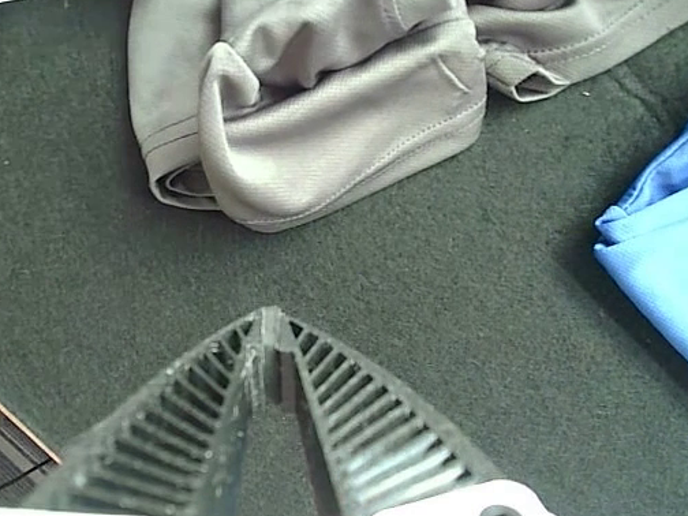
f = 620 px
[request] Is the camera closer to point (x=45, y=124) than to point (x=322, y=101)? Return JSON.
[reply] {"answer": false}
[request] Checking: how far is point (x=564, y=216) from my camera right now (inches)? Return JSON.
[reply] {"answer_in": 9.9}
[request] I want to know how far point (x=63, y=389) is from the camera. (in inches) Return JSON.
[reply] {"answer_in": 11.3}
